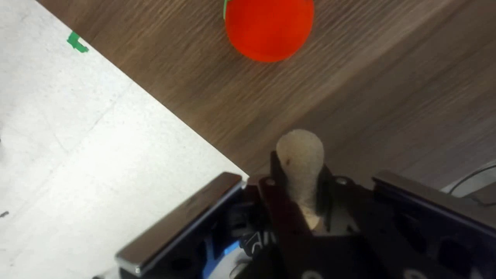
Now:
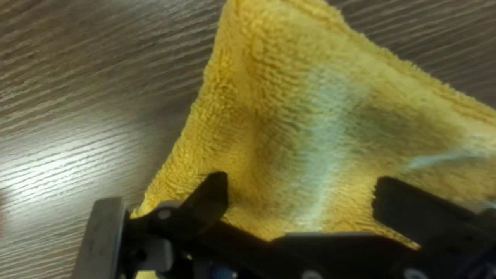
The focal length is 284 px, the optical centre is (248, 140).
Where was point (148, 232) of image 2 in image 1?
on the gripper
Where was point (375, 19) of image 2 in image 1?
out of view
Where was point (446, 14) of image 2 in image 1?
out of view
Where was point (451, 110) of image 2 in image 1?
out of view
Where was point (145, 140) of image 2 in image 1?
out of view
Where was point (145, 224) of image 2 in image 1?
on the gripper
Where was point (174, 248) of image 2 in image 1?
on the gripper
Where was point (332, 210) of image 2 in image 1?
out of view
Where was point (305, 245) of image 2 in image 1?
on the gripper
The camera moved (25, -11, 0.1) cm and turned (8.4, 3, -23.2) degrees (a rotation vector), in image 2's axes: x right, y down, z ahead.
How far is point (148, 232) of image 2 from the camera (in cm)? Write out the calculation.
Match in image 1: it moves with the camera, so can't triangulate
Estimated depth ≈ 9.8 cm
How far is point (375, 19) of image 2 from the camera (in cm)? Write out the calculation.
Match in image 1: out of view, so can't triangulate
Estimated depth ≈ 12.5 cm
